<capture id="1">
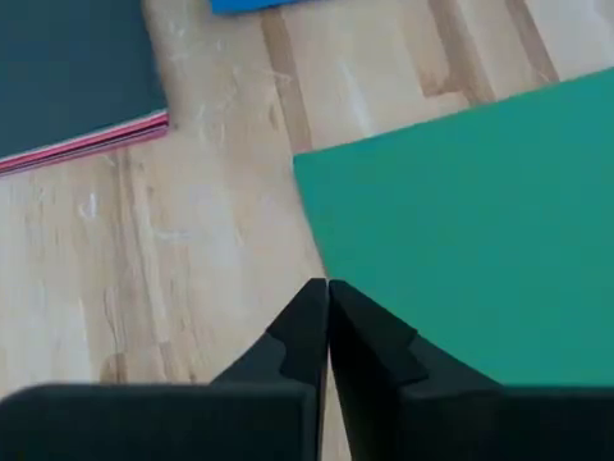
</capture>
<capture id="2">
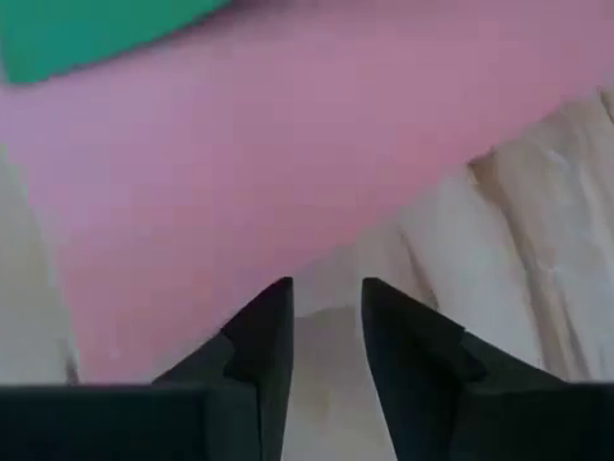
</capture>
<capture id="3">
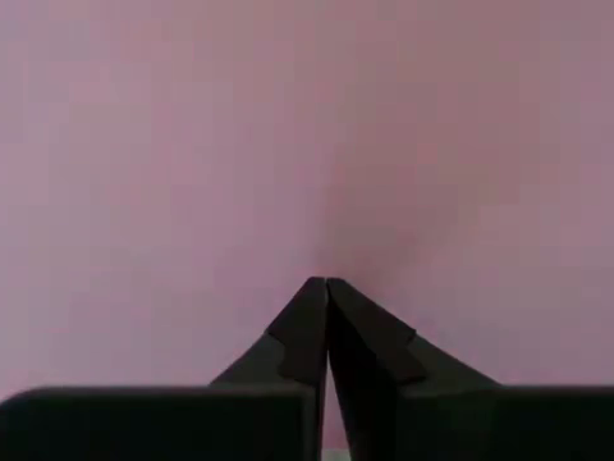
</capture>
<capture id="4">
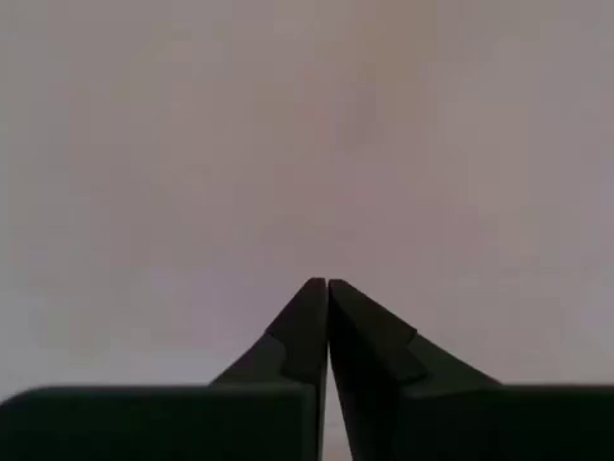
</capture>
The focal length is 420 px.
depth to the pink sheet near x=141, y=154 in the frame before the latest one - 4.6 inches
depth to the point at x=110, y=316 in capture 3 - 4.4 inches
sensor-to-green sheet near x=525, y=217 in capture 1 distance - 9.4 inches
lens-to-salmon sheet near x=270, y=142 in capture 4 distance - 4.9 inches
